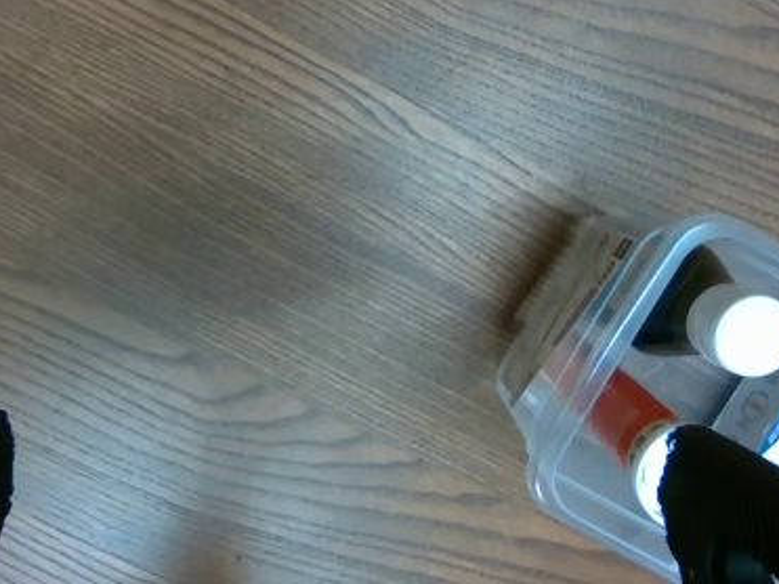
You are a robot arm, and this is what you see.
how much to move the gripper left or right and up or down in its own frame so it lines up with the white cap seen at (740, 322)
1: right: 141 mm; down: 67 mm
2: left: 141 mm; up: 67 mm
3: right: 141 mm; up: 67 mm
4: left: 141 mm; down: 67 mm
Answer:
1
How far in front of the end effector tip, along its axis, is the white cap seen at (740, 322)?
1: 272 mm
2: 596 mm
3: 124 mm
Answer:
3
